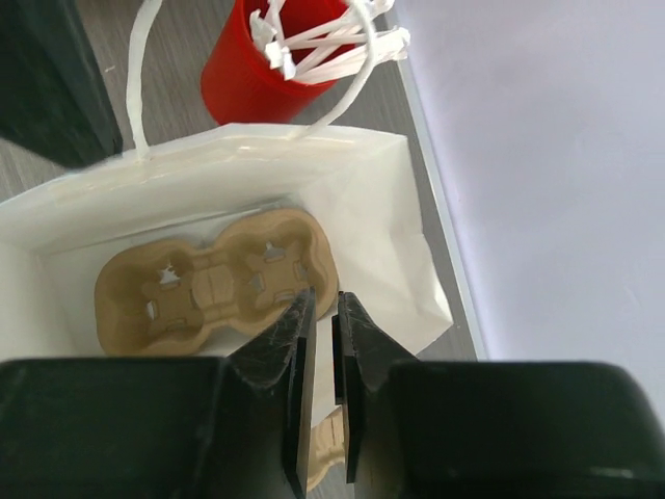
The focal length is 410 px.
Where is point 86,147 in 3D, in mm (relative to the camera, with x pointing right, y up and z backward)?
(-43, 18, -71)

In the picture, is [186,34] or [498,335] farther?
[498,335]

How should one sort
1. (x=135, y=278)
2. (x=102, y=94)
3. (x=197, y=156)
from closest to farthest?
(x=102, y=94)
(x=197, y=156)
(x=135, y=278)

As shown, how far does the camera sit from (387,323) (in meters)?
0.283

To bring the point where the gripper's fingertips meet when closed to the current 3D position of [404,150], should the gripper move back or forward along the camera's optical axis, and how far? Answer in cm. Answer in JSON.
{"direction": "forward", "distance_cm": 8.1}

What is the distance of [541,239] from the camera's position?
519 millimetres

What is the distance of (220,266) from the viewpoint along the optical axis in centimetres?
35.9

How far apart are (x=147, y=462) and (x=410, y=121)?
23.60 inches

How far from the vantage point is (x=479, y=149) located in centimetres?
55.6

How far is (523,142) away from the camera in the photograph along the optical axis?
50.2 cm

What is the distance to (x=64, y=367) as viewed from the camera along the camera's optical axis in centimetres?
3.4

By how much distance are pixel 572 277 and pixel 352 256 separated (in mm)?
331

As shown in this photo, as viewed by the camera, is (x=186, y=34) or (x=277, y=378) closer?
(x=277, y=378)

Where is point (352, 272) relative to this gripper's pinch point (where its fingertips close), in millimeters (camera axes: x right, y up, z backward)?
(18, -1, -180)

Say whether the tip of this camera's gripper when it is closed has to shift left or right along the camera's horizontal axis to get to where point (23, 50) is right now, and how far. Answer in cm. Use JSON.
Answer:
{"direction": "left", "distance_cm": 3.8}

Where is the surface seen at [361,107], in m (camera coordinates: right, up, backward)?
(0.036, 0.188, -0.541)

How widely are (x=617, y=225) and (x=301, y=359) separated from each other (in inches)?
18.16

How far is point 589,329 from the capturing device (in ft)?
1.638

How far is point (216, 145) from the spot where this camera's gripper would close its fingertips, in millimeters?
99

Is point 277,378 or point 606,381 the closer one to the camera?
point 606,381

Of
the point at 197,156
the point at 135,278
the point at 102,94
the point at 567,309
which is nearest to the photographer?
the point at 102,94

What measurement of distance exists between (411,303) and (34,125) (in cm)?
23.1

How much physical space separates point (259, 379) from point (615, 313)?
527 millimetres

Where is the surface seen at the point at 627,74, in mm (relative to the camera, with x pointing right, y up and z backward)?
(286, 170, -393)

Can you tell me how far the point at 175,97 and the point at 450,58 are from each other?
362 millimetres

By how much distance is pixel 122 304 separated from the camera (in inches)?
14.51

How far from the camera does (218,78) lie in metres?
0.385
